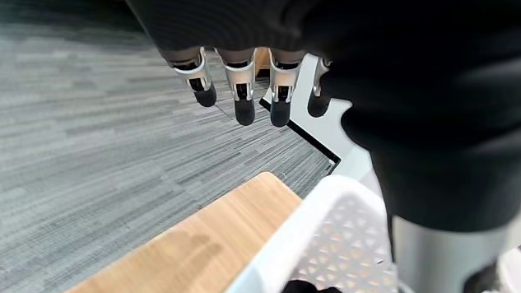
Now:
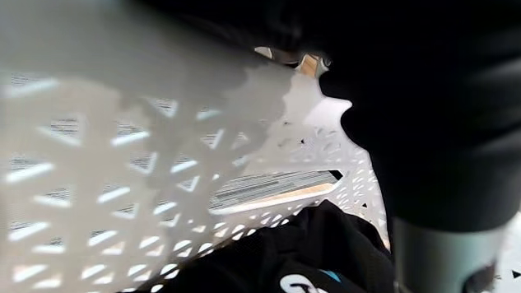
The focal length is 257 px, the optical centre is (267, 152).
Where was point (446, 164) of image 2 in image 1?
on the gripper
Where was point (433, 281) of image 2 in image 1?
on the gripper
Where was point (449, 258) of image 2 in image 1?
on the gripper
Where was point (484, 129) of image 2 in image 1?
on the gripper
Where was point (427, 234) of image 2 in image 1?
on the gripper
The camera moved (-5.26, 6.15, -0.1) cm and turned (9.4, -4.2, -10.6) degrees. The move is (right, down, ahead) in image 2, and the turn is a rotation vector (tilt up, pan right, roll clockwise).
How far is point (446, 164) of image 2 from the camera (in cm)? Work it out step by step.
Same point in image 1: it moves with the camera, so can't triangulate
Depth by eye ≈ 5.3 cm
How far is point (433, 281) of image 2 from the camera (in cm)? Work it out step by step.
Same point in image 1: it moves with the camera, so can't triangulate
Depth by eye ≈ 6.7 cm
